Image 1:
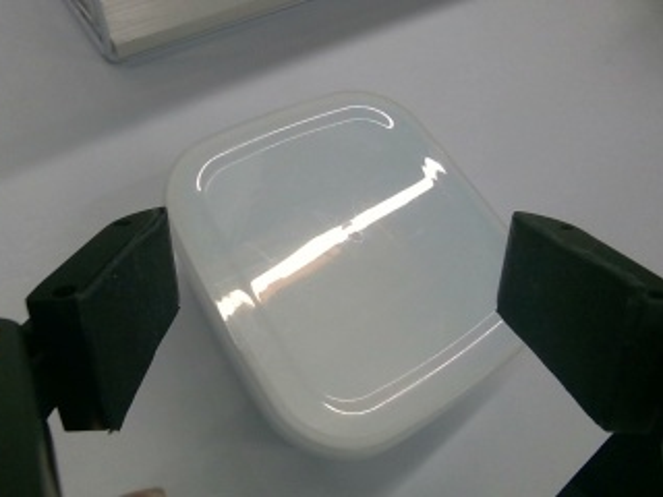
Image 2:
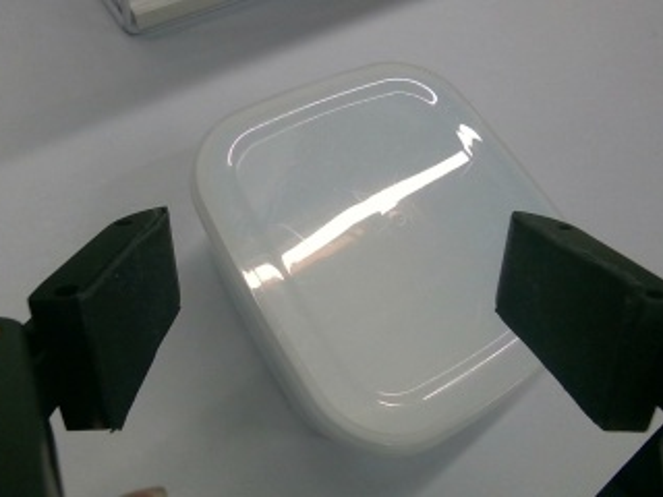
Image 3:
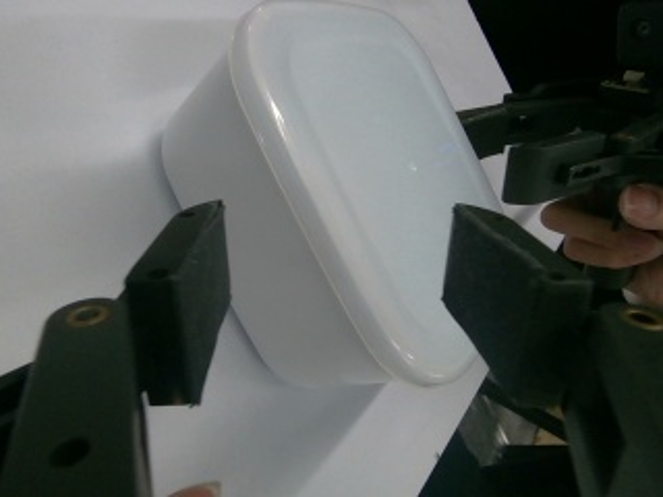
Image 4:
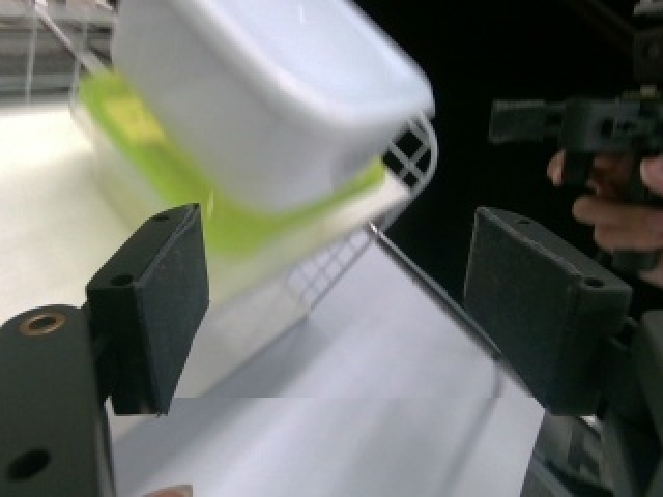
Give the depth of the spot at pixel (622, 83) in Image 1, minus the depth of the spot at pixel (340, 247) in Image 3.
213 millimeters
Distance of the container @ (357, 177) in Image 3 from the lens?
139 millimeters
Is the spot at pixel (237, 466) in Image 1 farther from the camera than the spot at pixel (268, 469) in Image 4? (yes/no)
no
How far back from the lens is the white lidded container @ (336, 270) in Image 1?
152 millimeters
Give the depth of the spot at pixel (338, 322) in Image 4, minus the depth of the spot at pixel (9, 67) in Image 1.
289 millimeters
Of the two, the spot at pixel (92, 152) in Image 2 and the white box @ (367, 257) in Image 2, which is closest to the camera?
the white box @ (367, 257) in Image 2
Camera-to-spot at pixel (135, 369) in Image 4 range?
77 millimeters
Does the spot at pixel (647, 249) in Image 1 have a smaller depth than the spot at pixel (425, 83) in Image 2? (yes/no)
no
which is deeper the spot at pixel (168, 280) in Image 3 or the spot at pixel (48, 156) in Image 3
the spot at pixel (48, 156) in Image 3
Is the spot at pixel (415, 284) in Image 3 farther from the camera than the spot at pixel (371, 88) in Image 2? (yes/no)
no
